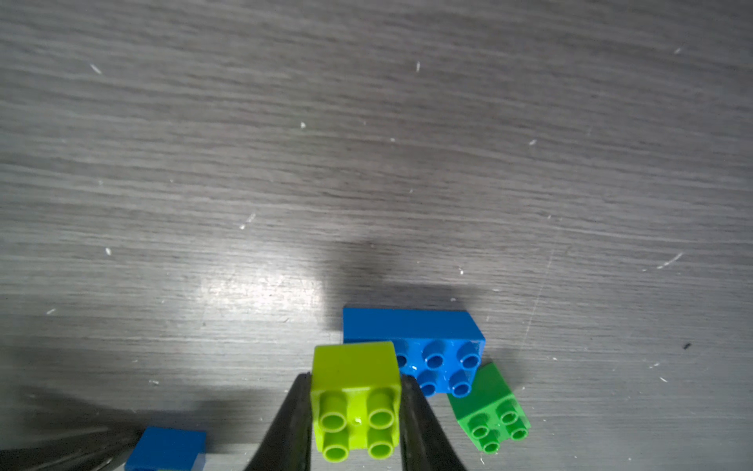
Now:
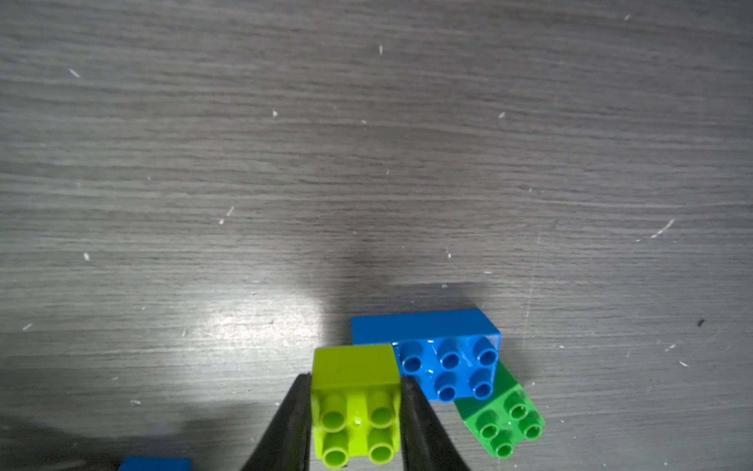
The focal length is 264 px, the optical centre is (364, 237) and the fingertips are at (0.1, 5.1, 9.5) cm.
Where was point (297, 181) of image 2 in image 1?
[320, 194]
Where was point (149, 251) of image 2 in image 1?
[170, 250]
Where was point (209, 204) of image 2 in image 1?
[231, 210]
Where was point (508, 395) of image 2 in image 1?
[501, 402]
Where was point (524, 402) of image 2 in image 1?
[515, 409]
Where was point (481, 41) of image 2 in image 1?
[523, 64]
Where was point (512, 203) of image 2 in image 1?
[529, 228]
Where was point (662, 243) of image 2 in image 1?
[667, 274]
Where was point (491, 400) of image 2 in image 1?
[484, 405]
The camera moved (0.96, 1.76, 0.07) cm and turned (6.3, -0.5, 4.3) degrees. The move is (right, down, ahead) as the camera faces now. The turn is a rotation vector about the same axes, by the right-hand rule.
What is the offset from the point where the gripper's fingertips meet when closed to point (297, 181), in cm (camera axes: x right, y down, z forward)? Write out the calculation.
In image 1: (320, 194)
Lens distortion: small
With the camera's turn undone = (320, 194) rotated by (-6.3, 0.5, -4.3) degrees = (321, 227)
Parallax in y = 227 − 181 = 46 px
Pixels from centre = 227 − 237 = -10 px
Depth = (focal length × move down − pixels from centre × move ahead) / parallax = (264 × 1.76 − (-10) × 0.07) / 46 = (464.64 − (-0.7)) / 46 = 465.34 / 46 = 10.1 cm
Right of the camera = (x − centre x) × depth / focal length = (297 − 364) × 10.1 / 264 = -2.6 cm
Down from the camera = (y − centre y) × depth / focal length = (181 − 237) × 10.1 / 264 = -2.1 cm
From the fingertips = (right, down, depth) − fingertips = (-2.6, -2.1, 10.1) − (0.1, 5.1, 9.5) = (-2.7, -7.2, 0.6) cm
Between the fingers? no
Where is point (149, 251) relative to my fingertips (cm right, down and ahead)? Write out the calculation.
In image 1: (170, 250)
Lens distortion: small
With the camera's turn undone = (170, 250) rotated by (-6.3, 0.5, -4.3) degrees = (173, 294)
Parallax in y = 294 − 251 = 43 px
Pixels from centre = 294 − 237 = 57 px
Depth = (focal length × move down − pixels from centre × move ahead) / parallax = (264 × 1.76 − 57 × 0.07) / 43 = (464.64 − 3.99) / 43 = 460.65 / 43 = 10.7 cm
Right of the camera = (x − centre x) × depth / focal length = (149 − 364) × 10.7 / 264 = -8.7 cm
Down from the camera = (y − centre y) × depth / focal length = (251 − 237) × 10.7 / 264 = 0.6 cm
From the fingertips = (right, down, depth) − fingertips = (-8.7, 0.6, 10.7) − (0.1, 5.1, 9.5) = (-8.8, -4.5, 1.2) cm
Between the fingers? no
